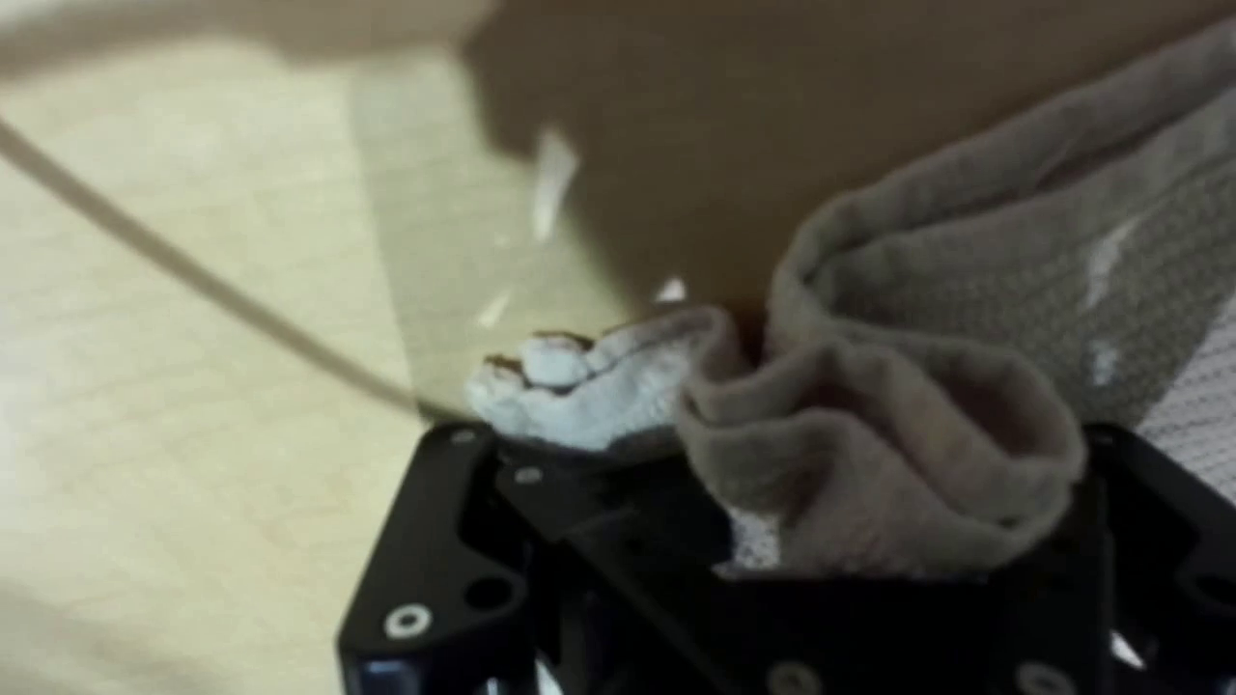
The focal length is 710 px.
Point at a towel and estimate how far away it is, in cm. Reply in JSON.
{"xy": [1001, 292], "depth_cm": 11.0}
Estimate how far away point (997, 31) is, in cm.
9.7
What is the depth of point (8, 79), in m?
0.096
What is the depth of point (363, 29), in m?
0.094
